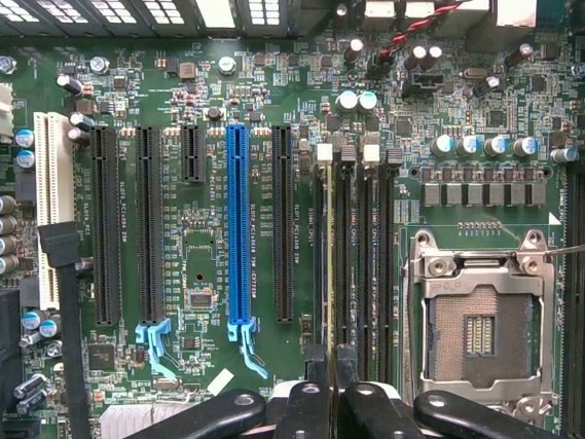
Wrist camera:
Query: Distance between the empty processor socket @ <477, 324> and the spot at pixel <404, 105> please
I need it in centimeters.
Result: 11.2 centimeters
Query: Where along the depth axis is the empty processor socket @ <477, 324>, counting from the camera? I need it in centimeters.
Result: 19.4 centimeters
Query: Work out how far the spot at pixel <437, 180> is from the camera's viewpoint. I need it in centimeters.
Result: 19.3 centimeters
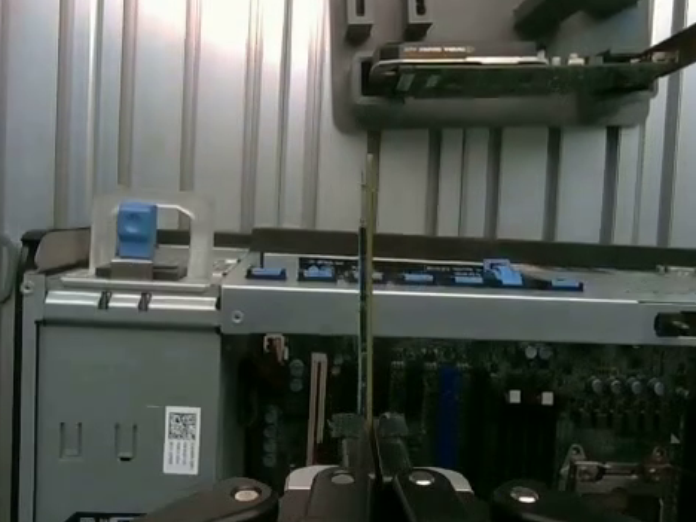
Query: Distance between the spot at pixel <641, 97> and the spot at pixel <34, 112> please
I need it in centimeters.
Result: 37.4 centimeters
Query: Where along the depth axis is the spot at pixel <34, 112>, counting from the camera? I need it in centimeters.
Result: 35.7 centimeters
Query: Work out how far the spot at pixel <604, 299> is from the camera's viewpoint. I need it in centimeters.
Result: 22.5 centimeters
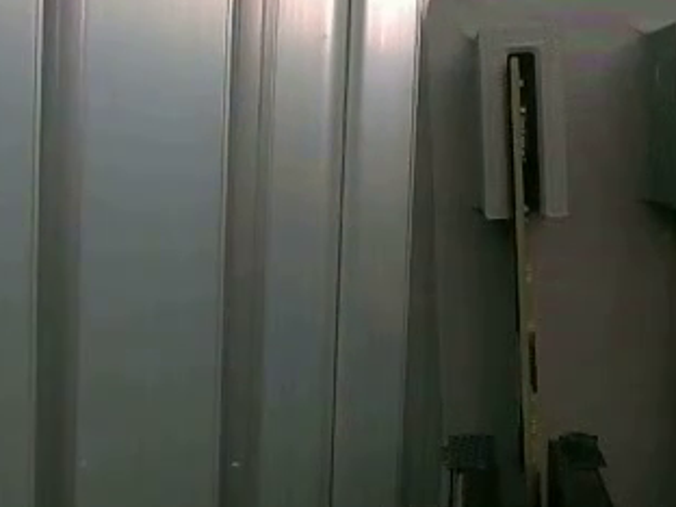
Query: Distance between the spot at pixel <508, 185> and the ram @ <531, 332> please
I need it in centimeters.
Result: 2.9 centimeters
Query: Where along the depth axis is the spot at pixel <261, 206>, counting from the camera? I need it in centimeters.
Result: 18.7 centimeters
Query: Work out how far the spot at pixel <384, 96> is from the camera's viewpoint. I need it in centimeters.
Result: 18.1 centimeters
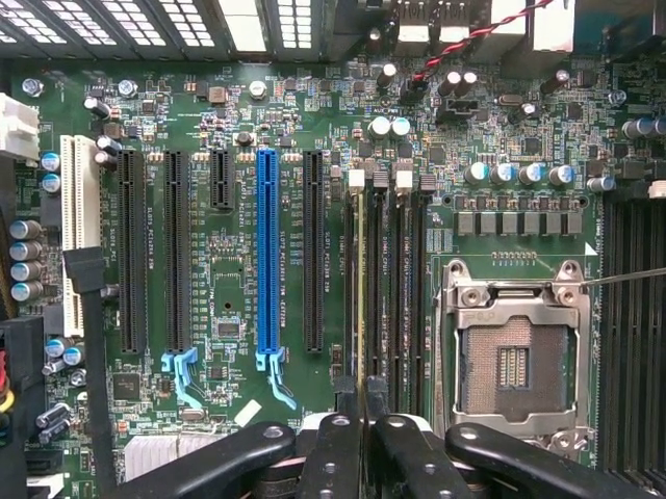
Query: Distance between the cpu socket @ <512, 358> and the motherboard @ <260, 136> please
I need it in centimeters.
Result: 15.9 centimeters
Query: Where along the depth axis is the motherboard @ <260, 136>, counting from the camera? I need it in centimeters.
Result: 18.9 centimeters
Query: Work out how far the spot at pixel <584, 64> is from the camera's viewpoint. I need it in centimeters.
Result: 19.5 centimeters
